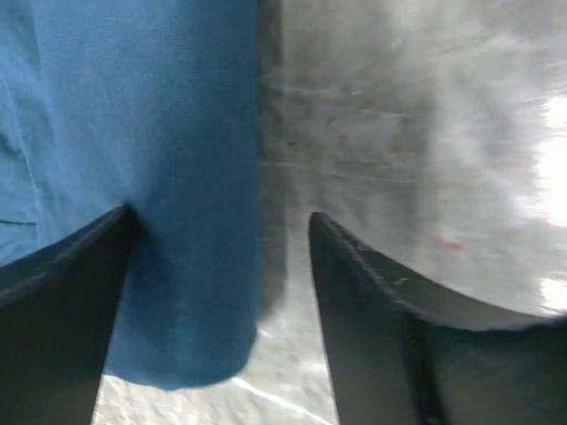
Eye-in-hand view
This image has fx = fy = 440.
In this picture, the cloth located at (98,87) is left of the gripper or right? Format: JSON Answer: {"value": "left"}
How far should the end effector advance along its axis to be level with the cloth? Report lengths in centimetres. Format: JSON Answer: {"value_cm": 3.3}
